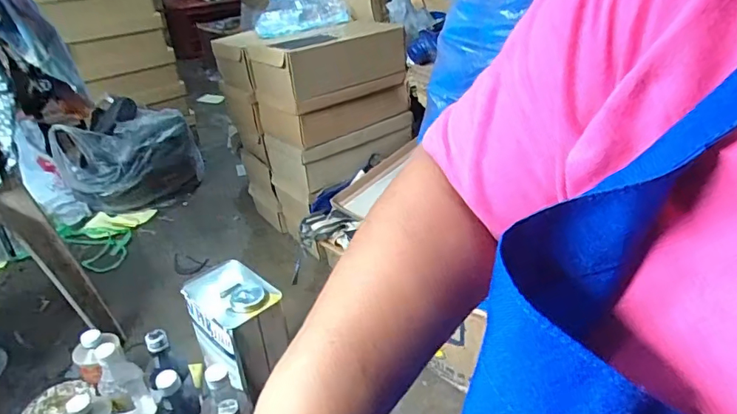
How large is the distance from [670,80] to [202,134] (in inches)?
80.57

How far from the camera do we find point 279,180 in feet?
4.039

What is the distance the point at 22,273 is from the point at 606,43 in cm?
143.6

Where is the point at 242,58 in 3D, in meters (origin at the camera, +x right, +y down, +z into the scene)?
(-0.274, -0.324, 1.095)

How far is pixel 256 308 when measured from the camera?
2.552 feet

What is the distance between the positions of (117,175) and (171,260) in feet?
1.036

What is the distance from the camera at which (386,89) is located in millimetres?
1160

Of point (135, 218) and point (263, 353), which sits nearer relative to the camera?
point (263, 353)

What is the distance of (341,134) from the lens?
3.670 feet

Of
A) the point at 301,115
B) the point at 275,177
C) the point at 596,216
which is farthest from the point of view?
the point at 275,177

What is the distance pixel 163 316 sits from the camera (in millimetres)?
1075

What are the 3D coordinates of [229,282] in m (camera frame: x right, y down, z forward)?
(-0.232, 0.125, 0.833)

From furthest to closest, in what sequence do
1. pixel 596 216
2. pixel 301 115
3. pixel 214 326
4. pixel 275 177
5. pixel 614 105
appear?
1. pixel 275 177
2. pixel 301 115
3. pixel 214 326
4. pixel 614 105
5. pixel 596 216

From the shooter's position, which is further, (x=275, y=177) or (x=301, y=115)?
(x=275, y=177)

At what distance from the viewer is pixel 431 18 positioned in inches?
46.77

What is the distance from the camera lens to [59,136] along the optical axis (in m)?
1.390

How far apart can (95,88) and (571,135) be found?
171.5 centimetres

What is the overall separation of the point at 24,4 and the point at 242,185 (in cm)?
92.5

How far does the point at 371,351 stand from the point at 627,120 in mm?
153

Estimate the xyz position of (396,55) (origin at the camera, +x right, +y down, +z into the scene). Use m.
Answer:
(0.063, -0.341, 1.127)

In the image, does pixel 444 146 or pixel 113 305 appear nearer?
pixel 444 146

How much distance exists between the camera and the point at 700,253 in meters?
0.149

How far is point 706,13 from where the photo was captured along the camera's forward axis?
0.152 meters
